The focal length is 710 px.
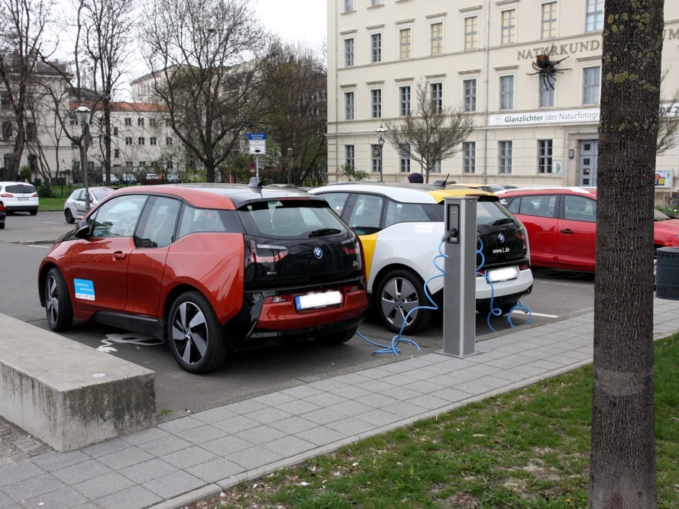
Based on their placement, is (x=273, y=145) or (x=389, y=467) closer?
(x=389, y=467)

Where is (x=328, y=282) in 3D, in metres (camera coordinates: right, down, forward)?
(-0.10, 0.26, 6.50)

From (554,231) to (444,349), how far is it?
19.7 feet

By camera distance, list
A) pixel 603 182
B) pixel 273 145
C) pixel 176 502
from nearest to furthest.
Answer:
pixel 603 182 → pixel 176 502 → pixel 273 145

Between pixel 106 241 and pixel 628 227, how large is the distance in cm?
567

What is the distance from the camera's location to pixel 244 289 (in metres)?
5.94

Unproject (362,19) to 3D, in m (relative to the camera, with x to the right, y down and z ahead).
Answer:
(1.66, -17.10, 51.57)

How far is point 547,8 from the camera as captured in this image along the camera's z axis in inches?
1663

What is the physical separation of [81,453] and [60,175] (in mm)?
74918

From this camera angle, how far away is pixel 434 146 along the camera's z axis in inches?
1532

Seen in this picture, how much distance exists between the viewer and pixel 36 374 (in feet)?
15.6

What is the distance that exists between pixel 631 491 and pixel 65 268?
6401mm

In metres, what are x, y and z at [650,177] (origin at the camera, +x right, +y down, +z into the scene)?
(1.28, -0.32, 2.94)

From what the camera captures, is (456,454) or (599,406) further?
(456,454)

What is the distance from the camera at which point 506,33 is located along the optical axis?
145 feet

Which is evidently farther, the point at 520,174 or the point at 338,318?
the point at 520,174

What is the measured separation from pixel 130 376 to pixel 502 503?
2.54 metres

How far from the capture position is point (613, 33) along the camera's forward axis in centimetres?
294

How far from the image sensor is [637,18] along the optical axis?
2.89m

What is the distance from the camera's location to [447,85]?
47.0 meters

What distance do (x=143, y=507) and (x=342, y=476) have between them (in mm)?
1122

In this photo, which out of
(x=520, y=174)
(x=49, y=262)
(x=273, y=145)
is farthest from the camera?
(x=273, y=145)

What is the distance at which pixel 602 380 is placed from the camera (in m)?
3.15
